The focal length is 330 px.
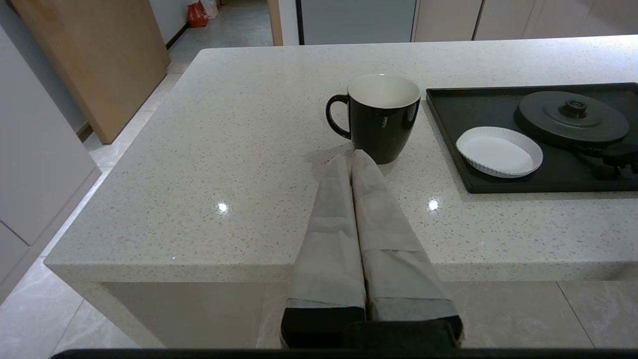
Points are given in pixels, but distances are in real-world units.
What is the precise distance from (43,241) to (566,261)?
6.400 feet

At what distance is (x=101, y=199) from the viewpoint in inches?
16.81

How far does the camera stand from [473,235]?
36.5 centimetres

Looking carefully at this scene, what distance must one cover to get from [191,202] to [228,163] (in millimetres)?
82

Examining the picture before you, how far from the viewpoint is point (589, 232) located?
14.34 inches

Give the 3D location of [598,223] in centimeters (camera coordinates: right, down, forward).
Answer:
(31.6, 4.6, 37.3)

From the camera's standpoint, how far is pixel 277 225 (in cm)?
38.4

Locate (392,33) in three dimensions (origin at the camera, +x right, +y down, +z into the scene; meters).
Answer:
(0.409, -0.895, 1.937)

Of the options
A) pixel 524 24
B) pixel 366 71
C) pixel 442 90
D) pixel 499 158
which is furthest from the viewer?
pixel 524 24

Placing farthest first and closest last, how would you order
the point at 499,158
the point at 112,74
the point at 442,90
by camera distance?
the point at 112,74 → the point at 442,90 → the point at 499,158

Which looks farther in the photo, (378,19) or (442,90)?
(378,19)

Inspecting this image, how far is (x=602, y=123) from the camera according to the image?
48.0 cm

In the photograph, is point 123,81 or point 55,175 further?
point 123,81

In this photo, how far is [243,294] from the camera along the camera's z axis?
0.417 meters

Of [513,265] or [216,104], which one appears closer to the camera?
[513,265]

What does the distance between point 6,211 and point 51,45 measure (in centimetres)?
87.2

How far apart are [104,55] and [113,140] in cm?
54.0

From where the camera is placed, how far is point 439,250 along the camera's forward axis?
1.158 feet

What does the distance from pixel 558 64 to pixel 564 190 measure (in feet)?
1.332

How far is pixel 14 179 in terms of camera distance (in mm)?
1354

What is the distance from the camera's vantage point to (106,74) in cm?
205.7

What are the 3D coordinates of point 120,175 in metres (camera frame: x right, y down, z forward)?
(-0.288, -0.012, 0.456)

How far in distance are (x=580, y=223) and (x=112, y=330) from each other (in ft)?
4.825
